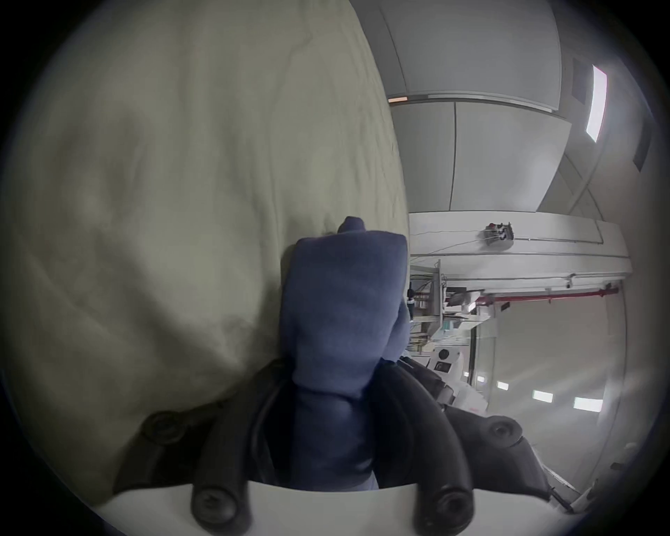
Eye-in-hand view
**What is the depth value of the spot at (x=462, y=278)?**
2.44 meters

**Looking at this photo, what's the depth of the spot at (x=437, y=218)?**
2.54 meters

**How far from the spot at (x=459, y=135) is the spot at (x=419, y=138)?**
0.31 meters

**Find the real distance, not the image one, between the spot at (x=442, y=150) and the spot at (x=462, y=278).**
1.89 meters

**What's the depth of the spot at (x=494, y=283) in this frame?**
2.28 meters

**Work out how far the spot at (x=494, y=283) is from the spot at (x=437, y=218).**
1.30 meters

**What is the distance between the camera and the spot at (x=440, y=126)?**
1.04 meters

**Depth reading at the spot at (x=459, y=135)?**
1.05 meters

